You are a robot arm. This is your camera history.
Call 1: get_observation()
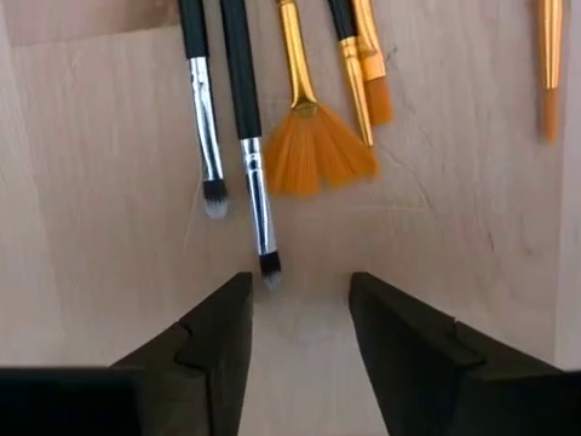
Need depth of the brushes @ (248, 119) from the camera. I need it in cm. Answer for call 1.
Approx. 9.2cm.
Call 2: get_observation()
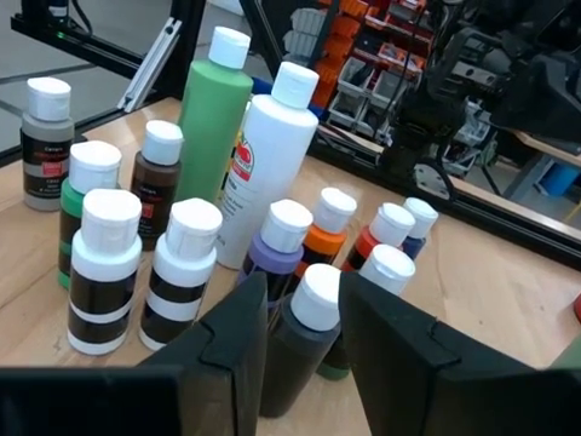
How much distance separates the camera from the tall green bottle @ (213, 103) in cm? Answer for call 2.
Approx. 29.0cm.
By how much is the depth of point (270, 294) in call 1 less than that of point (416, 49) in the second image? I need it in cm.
197.8cm.
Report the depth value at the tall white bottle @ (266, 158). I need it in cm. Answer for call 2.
Approx. 27.4cm.
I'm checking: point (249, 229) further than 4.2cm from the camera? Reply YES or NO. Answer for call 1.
YES.
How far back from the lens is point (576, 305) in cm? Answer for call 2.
Approx. 48.0cm.
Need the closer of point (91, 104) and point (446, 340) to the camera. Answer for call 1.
Point (446, 340).
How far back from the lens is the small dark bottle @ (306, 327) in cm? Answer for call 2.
Approx. 19.7cm.
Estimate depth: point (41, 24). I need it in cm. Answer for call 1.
Approx. 9.0cm.
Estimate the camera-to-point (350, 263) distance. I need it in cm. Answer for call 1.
Approx. 10.0cm.
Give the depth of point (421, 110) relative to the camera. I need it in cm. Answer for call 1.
Approx. 9.5cm.
